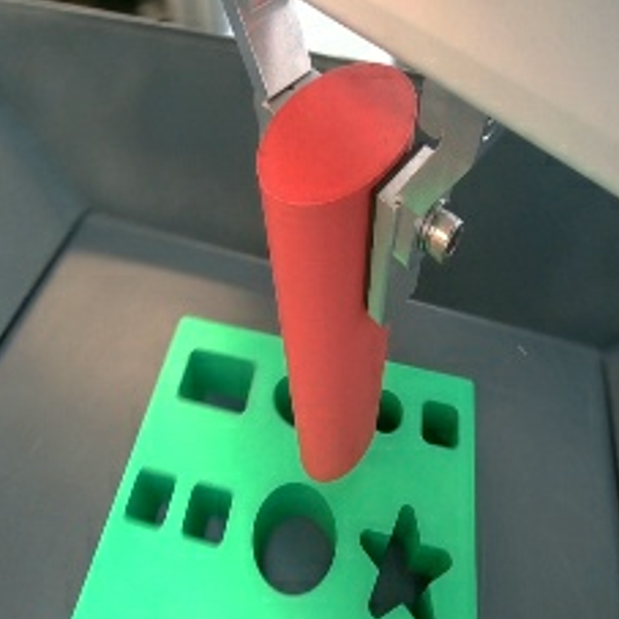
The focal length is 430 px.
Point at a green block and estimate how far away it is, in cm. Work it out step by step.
Location: (181, 582)
Edges: (115, 504), (473, 504)
Apparent span = 473 - 115 = 358 px
Actual span ~ 22.7 cm
Distance = focal length * actual span / apparent span = 430 * 22.7 / 358 = 27.3 cm
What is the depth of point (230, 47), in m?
0.338
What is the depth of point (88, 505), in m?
0.316
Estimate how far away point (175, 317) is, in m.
0.396
